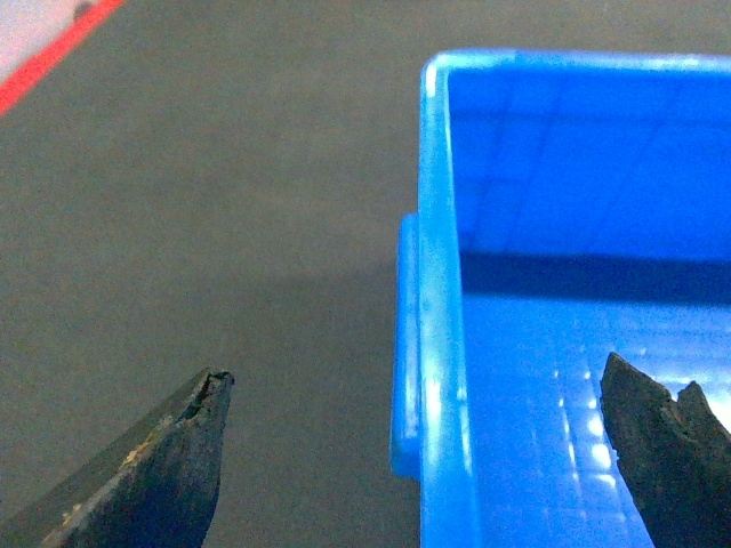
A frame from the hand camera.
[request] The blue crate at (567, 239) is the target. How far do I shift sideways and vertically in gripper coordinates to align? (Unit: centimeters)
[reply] Right 13.6 centimeters; down 7.6 centimeters.
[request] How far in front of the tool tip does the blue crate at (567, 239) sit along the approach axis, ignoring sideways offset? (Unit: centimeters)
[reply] Around 24.0 centimeters.
